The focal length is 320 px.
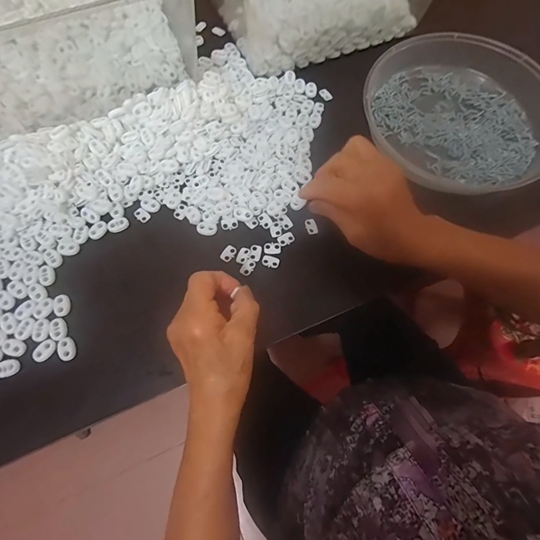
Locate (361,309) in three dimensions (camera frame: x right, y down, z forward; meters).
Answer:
(0.172, 0.074, 0.604)

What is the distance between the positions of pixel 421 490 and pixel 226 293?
21.8 centimetres

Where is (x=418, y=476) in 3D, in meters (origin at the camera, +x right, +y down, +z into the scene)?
(0.118, 0.166, 0.257)

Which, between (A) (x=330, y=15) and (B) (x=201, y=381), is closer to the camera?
(B) (x=201, y=381)

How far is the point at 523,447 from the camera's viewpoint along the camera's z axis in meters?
0.242

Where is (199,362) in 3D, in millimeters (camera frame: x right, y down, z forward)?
(-53, 69, 242)

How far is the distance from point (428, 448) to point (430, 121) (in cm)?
37.7

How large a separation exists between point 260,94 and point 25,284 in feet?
1.156

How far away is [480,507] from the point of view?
225 mm

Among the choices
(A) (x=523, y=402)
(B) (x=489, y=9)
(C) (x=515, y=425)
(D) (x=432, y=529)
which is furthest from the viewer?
(A) (x=523, y=402)

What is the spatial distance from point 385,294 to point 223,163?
38.2 centimetres

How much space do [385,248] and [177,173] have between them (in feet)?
0.828

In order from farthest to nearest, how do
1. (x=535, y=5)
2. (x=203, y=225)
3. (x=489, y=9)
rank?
1. (x=489, y=9)
2. (x=535, y=5)
3. (x=203, y=225)

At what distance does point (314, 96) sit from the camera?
0.425m

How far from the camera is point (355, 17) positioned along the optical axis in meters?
0.407

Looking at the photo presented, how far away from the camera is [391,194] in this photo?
0.254 m

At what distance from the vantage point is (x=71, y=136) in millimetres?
363

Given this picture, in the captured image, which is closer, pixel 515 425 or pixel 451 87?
pixel 515 425

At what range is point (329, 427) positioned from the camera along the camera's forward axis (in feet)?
1.248

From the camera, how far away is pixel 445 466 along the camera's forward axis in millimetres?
260

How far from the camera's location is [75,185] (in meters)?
0.358

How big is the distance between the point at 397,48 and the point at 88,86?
1.296 feet
